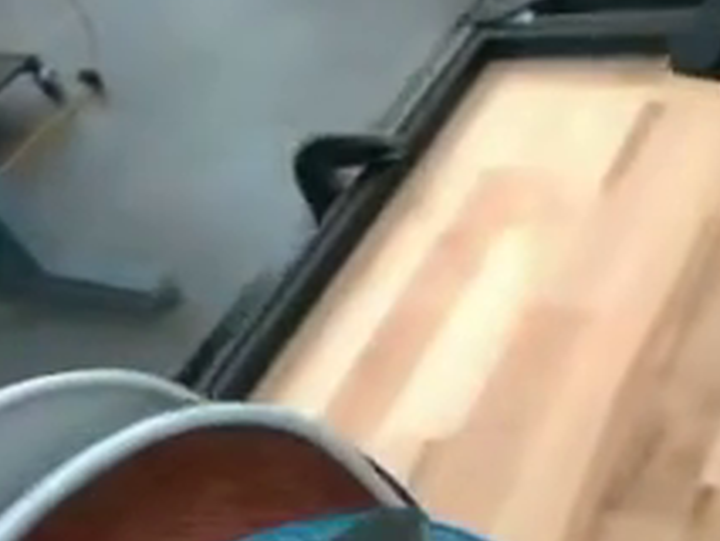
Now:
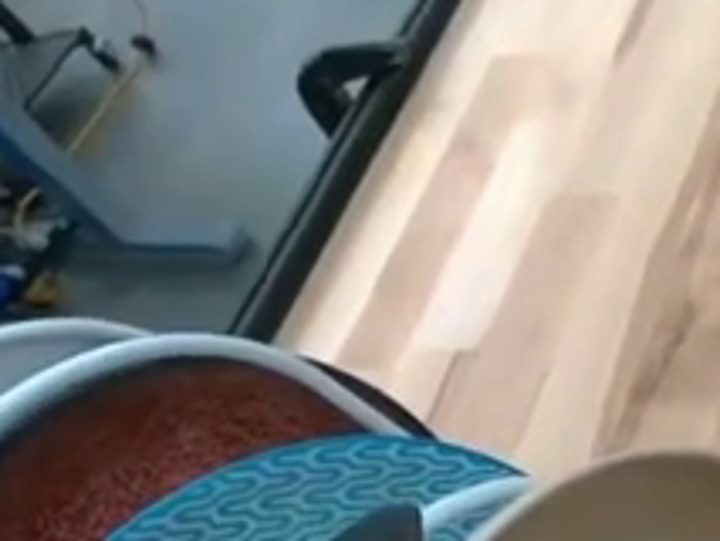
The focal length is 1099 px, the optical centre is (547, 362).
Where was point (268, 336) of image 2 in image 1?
[246, 396]
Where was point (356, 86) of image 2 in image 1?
[350, 174]
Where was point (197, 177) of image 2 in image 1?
[129, 219]
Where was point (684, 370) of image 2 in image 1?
[650, 486]
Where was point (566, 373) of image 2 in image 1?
[536, 475]
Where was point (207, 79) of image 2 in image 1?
[153, 124]
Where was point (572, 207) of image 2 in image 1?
[553, 319]
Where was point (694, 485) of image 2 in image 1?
out of view
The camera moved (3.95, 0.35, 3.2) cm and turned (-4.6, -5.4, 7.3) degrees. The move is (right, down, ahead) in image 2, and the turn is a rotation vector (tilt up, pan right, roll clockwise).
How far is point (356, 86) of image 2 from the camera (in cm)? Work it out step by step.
In image 1: (350, 174)
Lens distortion: small
Corrected for the turn = (350, 174) rotated by (4.6, 5.4, -7.3) degrees = (425, 105)
Disparity in x = 425 - 356 = 69 px
Pixels from centre = 425 - 547 = -122 px
Depth = (focal length * move right - pixels from centre * move ahead) / disparity = (1099 * 3.95 - (-122) * 3.2) / 69 = (4341.05 - (-390.4)) / 69 = 4731.45 / 69 = 68.6 cm
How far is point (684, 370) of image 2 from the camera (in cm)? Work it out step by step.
In image 1: (650, 486)
Lens distortion: small
Corrected for the turn = (650, 486) rotated by (4.6, 5.4, -7.3) degrees = (764, 378)
Disparity in x = 764 - 684 = 80 px
Pixels from centre = 764 - 547 = 217 px
Depth = (focal length * move right - pixels from centre * move ahead) / disparity = (1099 * 3.95 - 217 * 3.2) / 80 = (4341.05 - 694.4) / 80 = 3646.65 / 80 = 45.6 cm
